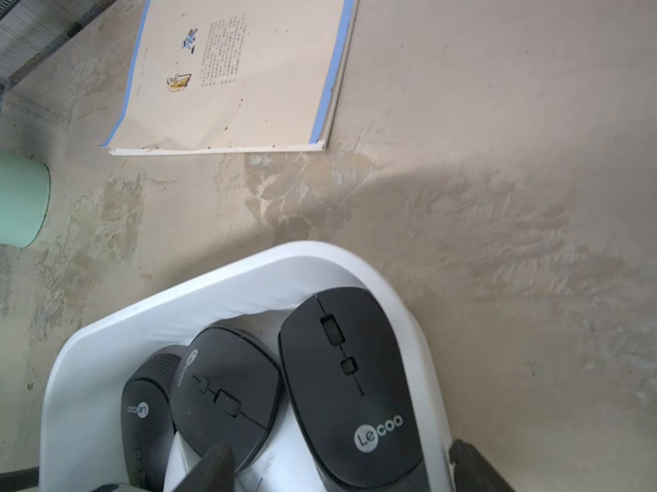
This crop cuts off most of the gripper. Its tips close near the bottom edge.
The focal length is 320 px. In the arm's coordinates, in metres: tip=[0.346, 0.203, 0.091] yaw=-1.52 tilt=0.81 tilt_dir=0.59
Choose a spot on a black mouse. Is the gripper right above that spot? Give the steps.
Black mouse: at (349, 395)
Spot straight below the gripper: (382, 442)
Offset right in the picture ≈ -0.013 m
Offset up in the picture ≈ 0.015 m
Picture right, in the arm's axes = (cos(yaw), sin(yaw)) = (cos(-1.52), sin(-1.52)) = (0.051, -0.999)
Picture up, in the arm's axes = (-sin(yaw), cos(yaw)) = (0.999, 0.051)
Move = offset right × picture right + offset up × picture up = -0.013 × (0.051, -0.999) + 0.015 × (0.999, 0.051) = (0.014, 0.014) m
New position = tip + move = (0.346, 0.203) + (0.014, 0.014) = (0.360, 0.217) m
Length of the move = √(0.014² + 0.014²) = 0.01980 m
Lined up (within 0.02 m)? 0.01980 < 0.02, so yes
